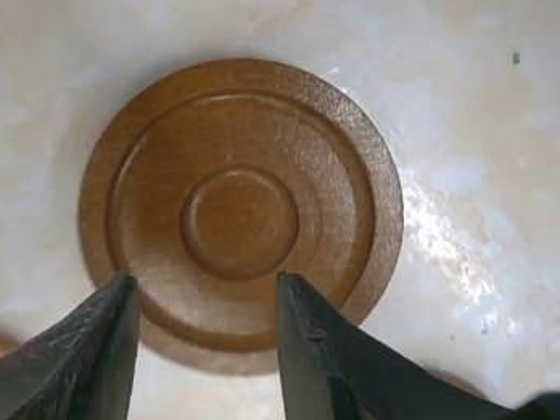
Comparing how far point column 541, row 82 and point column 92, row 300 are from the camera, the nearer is point column 92, row 300.
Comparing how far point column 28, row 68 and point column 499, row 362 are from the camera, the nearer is point column 28, row 68.
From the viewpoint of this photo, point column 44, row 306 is 22 centimeters away.
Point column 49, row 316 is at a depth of 22 centimeters.
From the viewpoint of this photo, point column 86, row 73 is 21 centimeters away.
